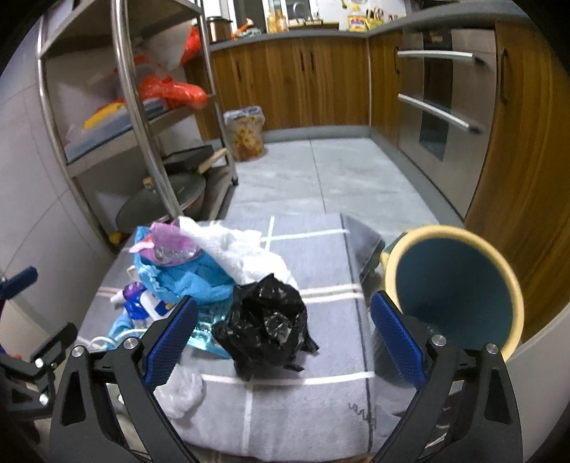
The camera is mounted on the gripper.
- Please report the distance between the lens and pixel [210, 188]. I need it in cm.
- 83.4 cm
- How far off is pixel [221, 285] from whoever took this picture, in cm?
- 27.8 cm
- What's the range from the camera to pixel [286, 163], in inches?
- 47.2 in
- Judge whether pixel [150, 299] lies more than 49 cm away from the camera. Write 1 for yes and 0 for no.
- 0
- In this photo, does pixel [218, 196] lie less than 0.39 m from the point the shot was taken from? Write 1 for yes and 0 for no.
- 0
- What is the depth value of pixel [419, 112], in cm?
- 68.2 cm
